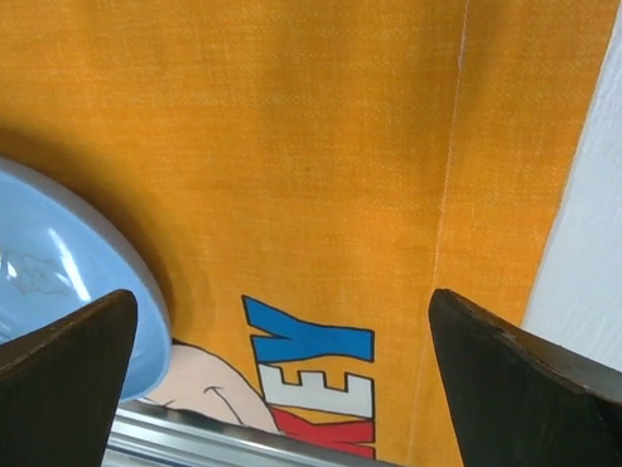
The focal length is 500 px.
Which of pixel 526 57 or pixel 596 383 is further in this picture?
pixel 526 57

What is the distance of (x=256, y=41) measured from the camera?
0.186 meters

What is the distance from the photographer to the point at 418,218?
220 mm

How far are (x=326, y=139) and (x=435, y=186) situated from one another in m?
0.050

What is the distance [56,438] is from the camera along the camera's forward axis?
96 mm

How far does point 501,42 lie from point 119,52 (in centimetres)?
14.8

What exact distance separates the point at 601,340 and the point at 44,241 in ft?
0.989

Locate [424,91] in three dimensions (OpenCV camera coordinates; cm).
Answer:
(4.2, -5.3, 18.5)

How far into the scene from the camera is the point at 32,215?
269mm

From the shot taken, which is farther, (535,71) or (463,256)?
(463,256)

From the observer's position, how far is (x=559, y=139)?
0.609ft

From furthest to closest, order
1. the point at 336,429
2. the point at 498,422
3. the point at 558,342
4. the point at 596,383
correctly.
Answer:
the point at 336,429 > the point at 558,342 > the point at 498,422 > the point at 596,383

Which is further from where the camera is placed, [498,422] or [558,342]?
[558,342]

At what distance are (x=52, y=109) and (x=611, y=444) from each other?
24.1 centimetres

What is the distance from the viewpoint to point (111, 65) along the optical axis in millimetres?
204

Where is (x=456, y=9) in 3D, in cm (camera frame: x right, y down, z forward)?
(4.9, -7.5, 16.6)

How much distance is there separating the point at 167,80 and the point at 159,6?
0.029m

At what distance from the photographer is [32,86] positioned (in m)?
0.219

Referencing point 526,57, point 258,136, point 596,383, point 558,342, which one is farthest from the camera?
point 558,342

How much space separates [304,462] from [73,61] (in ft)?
1.045

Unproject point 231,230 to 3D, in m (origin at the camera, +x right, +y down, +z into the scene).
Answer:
(-0.040, -0.002, 0.247)

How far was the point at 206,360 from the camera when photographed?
1.054ft

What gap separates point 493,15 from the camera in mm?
165
